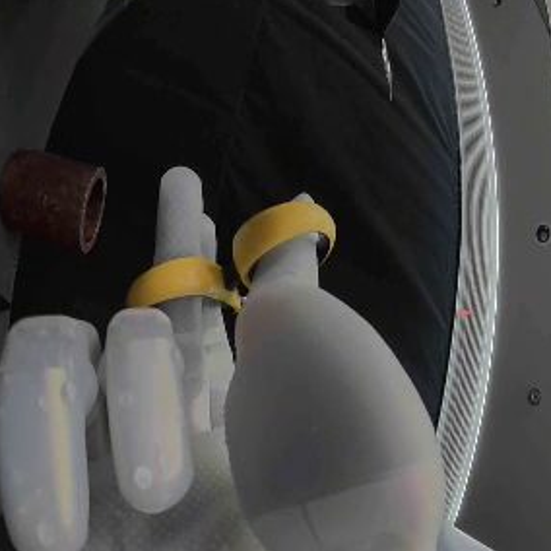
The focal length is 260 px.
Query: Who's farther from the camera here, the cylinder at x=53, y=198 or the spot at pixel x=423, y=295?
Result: The spot at pixel x=423, y=295 lies farther out.
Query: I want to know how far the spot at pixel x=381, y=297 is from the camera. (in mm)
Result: About 1018 millimeters.
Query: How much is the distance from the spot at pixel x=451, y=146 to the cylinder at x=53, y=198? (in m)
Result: About 1.786 meters, straight-line.
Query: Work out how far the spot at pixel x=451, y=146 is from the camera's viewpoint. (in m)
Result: Close to 1.319 meters.
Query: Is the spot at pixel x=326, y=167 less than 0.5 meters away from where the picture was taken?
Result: No.
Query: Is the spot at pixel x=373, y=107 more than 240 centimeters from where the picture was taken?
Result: No.
